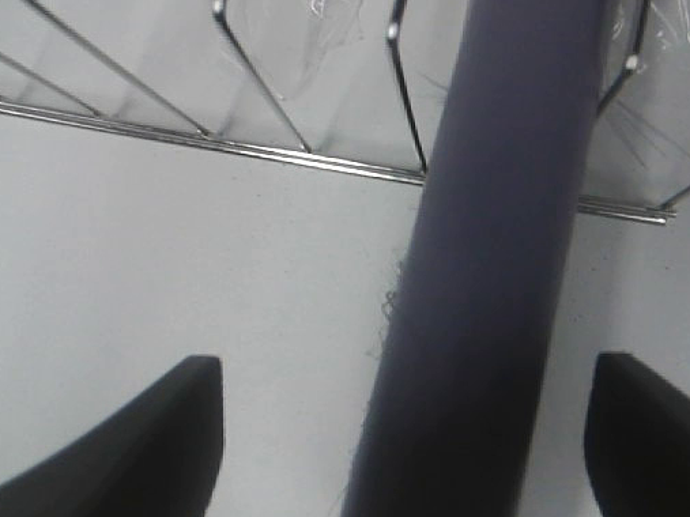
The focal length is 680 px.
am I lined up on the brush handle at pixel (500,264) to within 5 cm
yep
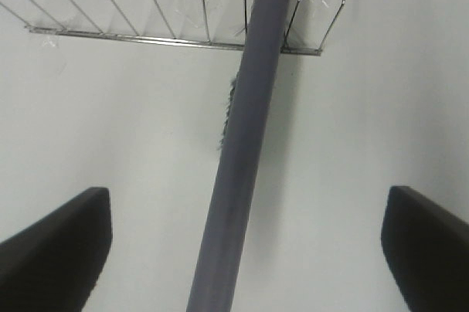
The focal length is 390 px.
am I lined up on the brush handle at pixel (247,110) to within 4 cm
yep
